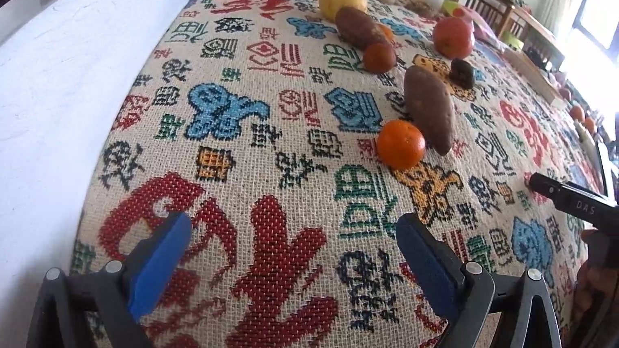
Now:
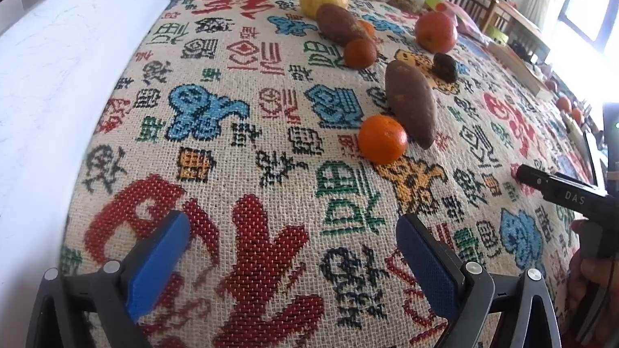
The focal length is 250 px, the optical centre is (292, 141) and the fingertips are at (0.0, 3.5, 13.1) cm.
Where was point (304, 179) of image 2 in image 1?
[322, 181]
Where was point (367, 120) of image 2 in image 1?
[386, 124]
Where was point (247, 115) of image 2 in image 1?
[267, 116]
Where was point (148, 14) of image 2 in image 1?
[167, 12]
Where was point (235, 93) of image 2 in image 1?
[255, 94]
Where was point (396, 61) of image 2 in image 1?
[415, 67]
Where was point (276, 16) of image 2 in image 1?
[295, 17]
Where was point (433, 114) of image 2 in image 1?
[450, 121]
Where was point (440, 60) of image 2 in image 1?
[458, 66]
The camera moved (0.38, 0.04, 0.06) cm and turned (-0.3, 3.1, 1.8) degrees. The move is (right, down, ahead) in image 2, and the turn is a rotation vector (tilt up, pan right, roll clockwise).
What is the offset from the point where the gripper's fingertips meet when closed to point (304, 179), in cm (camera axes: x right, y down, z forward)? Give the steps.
Match in image 1: (322, 181)
Lens distortion: small
Without the rotation = (322, 181) rotated by (0.3, -3.1, -1.8) degrees = (310, 179)
Parallax in x = 310 - 304 = 6 px, too small to triangulate
Depth by eye ≈ 13.9 cm
Right of the camera = (x - centre x) × depth / focal length = (304 - 292) × 13.9 / 250 = 0.7 cm
Down from the camera = (y - centre y) × depth / focal length = (179 - 141) × 13.9 / 250 = 2.1 cm
From the fingertips = (right, down, depth) - fingertips = (0.7, 2.1, 13.9) - (0.0, 3.5, 13.1) = (0.7, -1.4, 0.8) cm
Between the fingers? maybe
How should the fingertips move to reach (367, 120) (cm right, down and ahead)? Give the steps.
Match in image 1: (386, 124)
Lens distortion: small
Without the rotation = (386, 124) rotated by (0.3, -3.1, -1.8) degrees = (370, 120)
Parallax in x = 370 - 367 = 3 px, too small to triangulate
Depth by eye ≈ 15.2 cm
Right of the camera ≈ 4.7 cm
Down from the camera ≈ -1.4 cm
From the fingertips = (right, down, depth) - fingertips = (4.7, -1.4, 15.2) - (0.0, 3.5, 13.1) = (4.7, -4.9, 2.1) cm
Between the fingers? no
